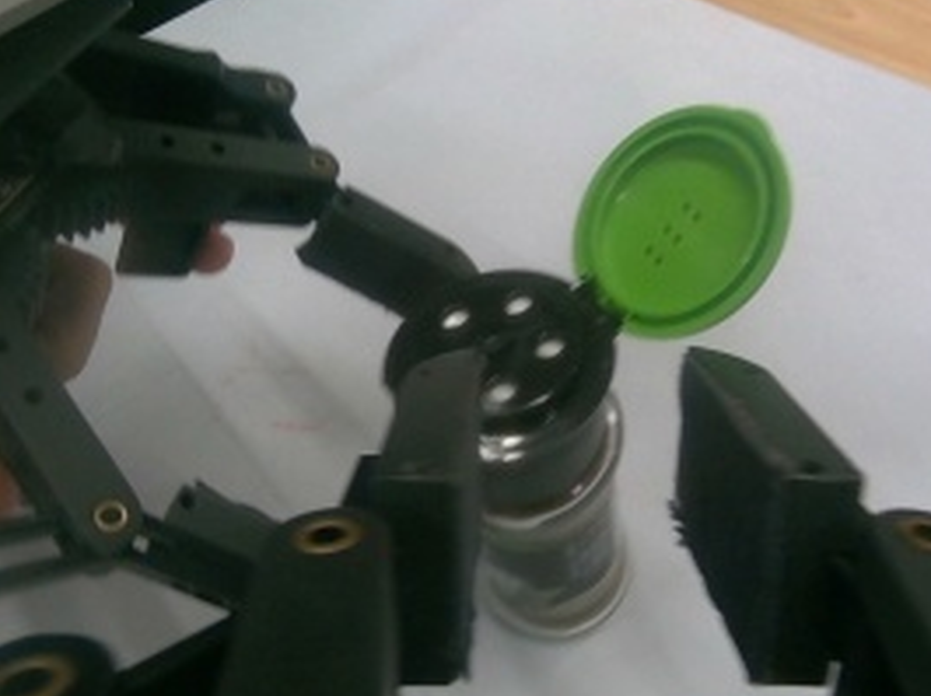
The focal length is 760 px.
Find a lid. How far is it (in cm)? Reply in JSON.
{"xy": [680, 222], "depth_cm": 13.1}
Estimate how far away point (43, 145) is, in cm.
13.1
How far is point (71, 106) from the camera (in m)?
0.14
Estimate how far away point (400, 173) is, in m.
0.33
